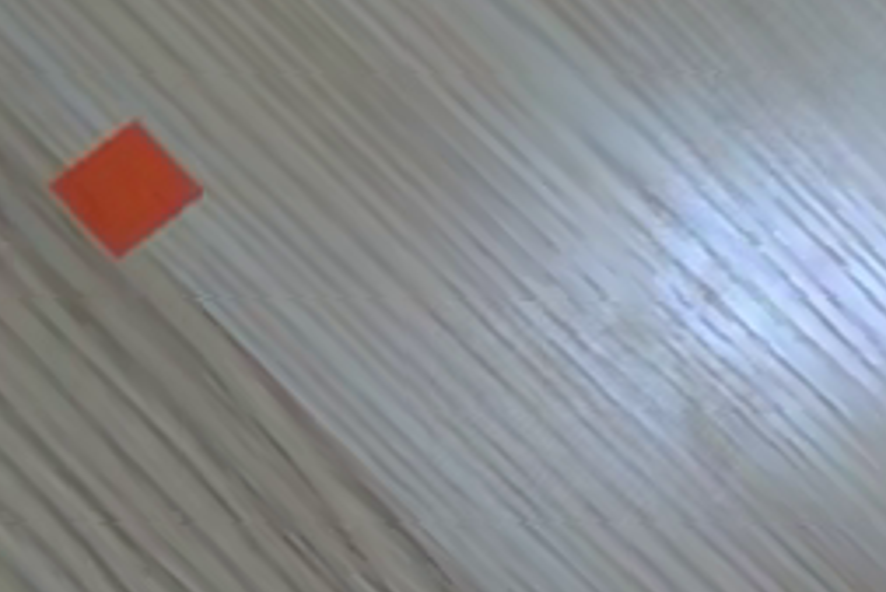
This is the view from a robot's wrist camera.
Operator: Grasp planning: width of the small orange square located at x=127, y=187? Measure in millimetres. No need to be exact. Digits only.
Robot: 19
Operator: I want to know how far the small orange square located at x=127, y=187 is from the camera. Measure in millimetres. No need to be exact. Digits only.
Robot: 256
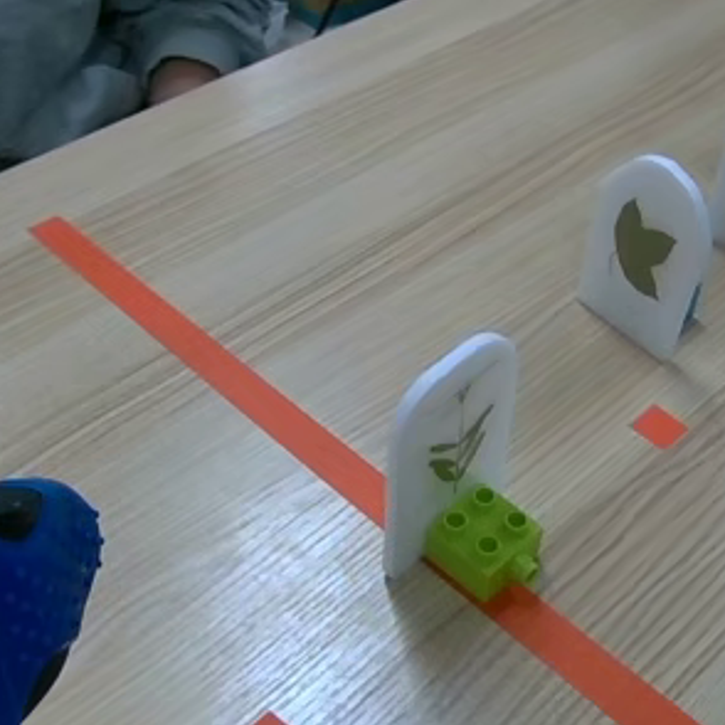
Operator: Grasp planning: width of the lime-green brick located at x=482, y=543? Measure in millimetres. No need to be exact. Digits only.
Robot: 41
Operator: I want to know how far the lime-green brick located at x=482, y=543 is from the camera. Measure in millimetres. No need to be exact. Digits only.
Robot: 356
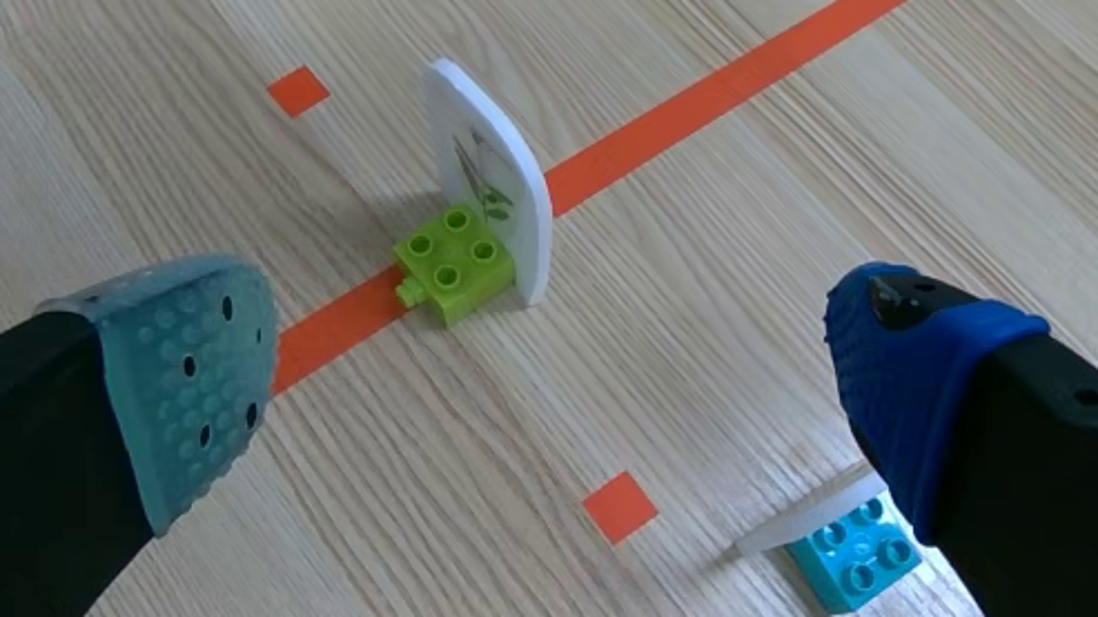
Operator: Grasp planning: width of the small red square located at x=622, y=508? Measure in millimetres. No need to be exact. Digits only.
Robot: 20
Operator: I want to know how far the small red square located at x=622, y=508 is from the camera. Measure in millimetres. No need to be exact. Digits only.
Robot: 308
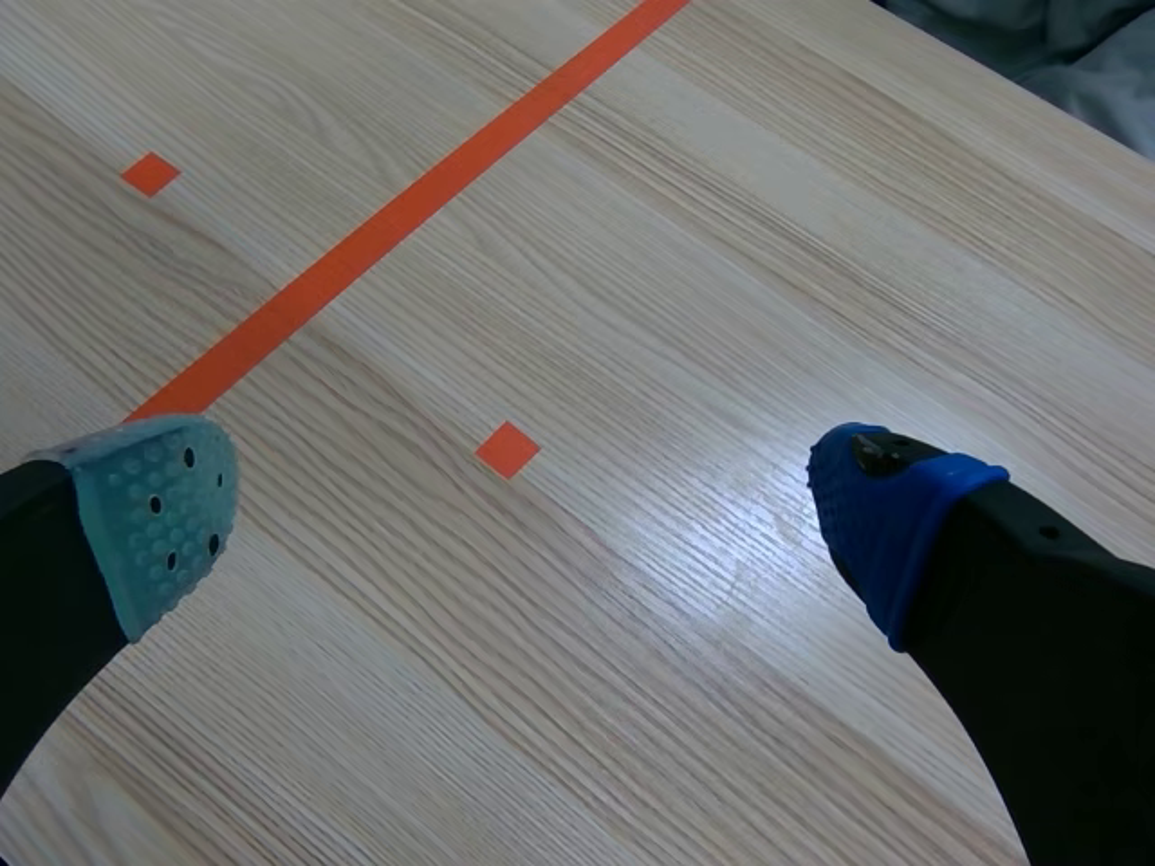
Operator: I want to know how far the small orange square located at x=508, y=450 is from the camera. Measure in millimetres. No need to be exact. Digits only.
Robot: 298
